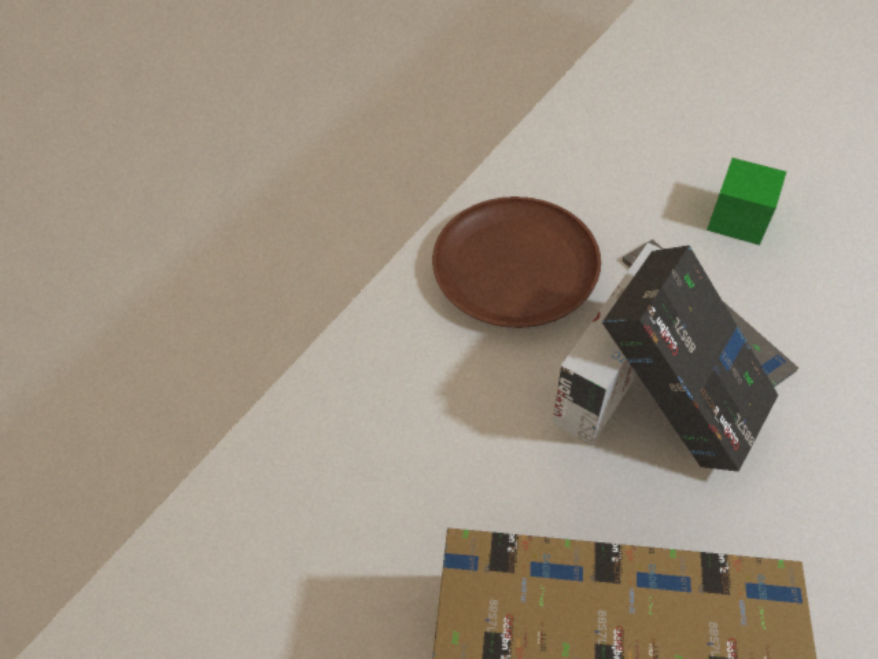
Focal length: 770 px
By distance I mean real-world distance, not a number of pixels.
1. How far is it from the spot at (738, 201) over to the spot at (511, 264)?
0.189m
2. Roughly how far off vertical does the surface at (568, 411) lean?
0°
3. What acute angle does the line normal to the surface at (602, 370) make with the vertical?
0°
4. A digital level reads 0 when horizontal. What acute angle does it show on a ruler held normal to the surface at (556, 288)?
90°
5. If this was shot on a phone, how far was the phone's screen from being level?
35°
